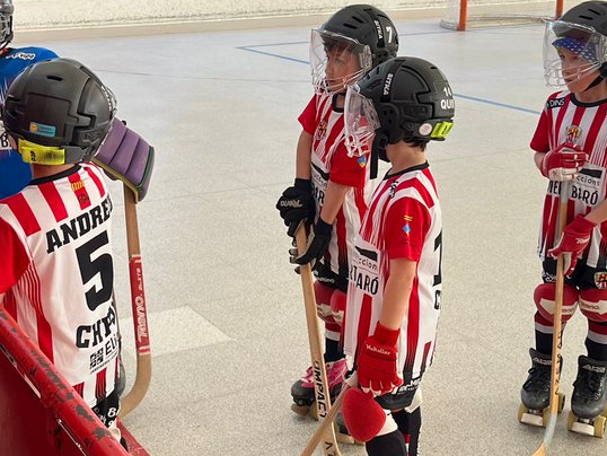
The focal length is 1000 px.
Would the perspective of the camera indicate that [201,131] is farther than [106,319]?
Yes

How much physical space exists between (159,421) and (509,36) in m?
12.8

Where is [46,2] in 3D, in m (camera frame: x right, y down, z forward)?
(-4.35, -3.82, 16.51)

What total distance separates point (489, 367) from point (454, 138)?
464 cm

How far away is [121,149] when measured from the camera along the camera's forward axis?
3.09 metres

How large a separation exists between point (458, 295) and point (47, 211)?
3316mm

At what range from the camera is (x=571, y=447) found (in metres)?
3.93

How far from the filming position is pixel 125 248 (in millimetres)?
5847

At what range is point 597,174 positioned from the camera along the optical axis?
385 centimetres

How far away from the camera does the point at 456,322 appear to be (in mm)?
5007

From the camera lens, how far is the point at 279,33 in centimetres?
1636

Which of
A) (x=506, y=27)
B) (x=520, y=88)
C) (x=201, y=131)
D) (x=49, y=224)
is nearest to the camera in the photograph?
(x=49, y=224)

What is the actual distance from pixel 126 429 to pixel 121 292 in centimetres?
146

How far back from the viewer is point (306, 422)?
397 centimetres

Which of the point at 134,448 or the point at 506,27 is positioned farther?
the point at 506,27

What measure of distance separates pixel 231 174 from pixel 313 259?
4142mm

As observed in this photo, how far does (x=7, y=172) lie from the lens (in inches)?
139

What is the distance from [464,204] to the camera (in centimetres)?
697

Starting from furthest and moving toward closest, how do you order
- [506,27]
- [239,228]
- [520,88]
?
1. [506,27]
2. [520,88]
3. [239,228]

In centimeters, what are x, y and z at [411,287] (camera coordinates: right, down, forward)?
(29, 16, 280)

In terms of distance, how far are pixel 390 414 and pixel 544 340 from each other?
1.20 metres

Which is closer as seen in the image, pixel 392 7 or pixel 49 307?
pixel 49 307

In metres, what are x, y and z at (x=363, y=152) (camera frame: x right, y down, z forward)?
(0.20, -0.26, 3.48)
